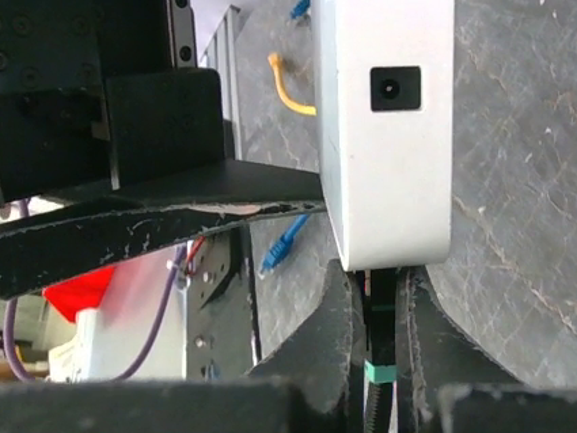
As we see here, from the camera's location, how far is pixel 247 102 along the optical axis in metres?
0.60

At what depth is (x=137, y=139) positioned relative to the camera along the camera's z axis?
0.22m

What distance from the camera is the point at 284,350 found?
0.09 meters

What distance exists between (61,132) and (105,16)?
0.04 meters

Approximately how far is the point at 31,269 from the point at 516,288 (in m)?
0.17

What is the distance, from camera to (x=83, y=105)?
0.22 m

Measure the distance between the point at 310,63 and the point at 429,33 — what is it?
0.39 meters

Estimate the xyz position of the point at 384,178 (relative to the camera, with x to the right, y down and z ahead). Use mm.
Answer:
(19, -7, 113)

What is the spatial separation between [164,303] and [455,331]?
0.55 metres

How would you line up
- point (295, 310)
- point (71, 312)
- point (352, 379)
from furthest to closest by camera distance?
point (71, 312) → point (295, 310) → point (352, 379)

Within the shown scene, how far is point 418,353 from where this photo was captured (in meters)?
0.09

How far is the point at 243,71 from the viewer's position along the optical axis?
63.8 cm

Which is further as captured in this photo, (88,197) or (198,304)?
(198,304)

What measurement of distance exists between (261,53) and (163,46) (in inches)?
15.08

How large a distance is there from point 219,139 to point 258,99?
1.096 feet

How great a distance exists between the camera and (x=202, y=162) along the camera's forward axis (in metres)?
0.24

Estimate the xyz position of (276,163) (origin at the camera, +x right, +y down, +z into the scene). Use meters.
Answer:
(-0.008, -0.044, 0.494)

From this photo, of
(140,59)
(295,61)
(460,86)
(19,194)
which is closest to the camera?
(19,194)

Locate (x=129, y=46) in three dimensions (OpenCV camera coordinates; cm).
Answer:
(-5.7, -6.3, 22.8)

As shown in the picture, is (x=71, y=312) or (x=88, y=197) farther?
(x=71, y=312)

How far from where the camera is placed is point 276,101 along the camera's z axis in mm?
534

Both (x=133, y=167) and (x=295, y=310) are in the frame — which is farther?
(x=295, y=310)

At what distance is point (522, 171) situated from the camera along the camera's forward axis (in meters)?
0.24
